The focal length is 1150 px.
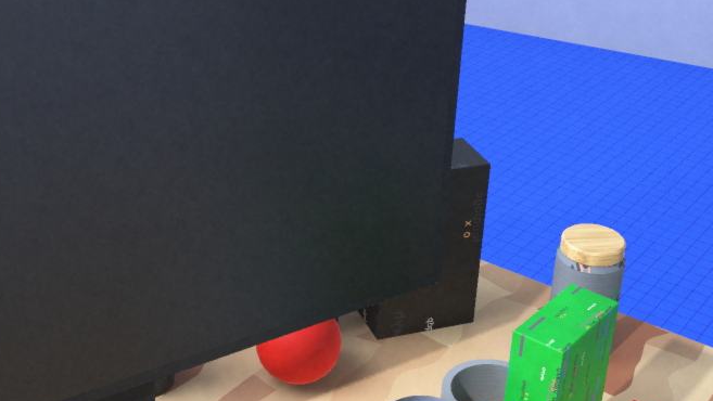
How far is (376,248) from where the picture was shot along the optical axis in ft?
3.03

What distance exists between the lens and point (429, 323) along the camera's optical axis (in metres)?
1.16

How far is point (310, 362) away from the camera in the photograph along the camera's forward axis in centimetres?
103.8

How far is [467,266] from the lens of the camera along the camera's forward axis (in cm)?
114.2

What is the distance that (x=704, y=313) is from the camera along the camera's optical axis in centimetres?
240.4

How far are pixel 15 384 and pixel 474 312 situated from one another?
21.56 inches

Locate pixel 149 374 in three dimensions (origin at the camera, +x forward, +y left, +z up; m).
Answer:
(0.842, 0.151, -0.127)

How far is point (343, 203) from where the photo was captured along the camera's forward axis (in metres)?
0.88

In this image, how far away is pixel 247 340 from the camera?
886mm

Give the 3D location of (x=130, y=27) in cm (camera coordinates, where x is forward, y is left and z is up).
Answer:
(71.5, 14.1, 10.8)

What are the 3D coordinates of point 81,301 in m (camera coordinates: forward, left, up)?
(0.780, 0.186, -0.069)

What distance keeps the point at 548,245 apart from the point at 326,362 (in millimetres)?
1648

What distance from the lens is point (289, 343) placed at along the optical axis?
3.392 feet

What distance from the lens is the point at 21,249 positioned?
2.415 ft
